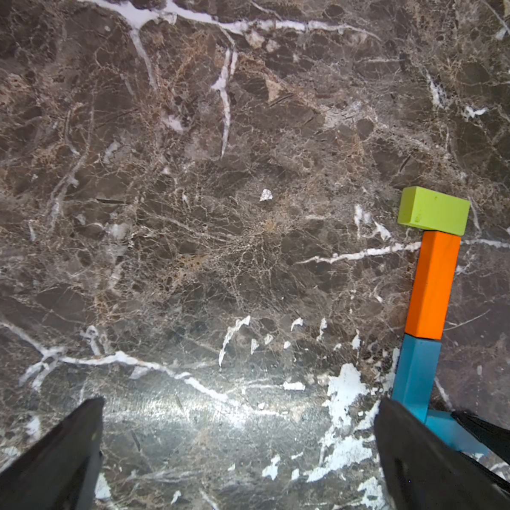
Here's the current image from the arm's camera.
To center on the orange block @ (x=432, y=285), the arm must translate right.
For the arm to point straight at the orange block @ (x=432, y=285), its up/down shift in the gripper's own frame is 4.9 cm down.
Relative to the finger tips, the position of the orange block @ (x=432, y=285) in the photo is higher.
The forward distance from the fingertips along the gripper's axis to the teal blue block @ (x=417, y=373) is 12.1 cm.
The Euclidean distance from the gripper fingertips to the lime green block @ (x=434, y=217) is 24.1 cm.
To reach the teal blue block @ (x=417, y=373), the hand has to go right.
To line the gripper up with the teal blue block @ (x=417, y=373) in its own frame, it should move 15.9 cm right and 11.7 cm down.
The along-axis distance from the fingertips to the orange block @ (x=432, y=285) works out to 15.2 cm.
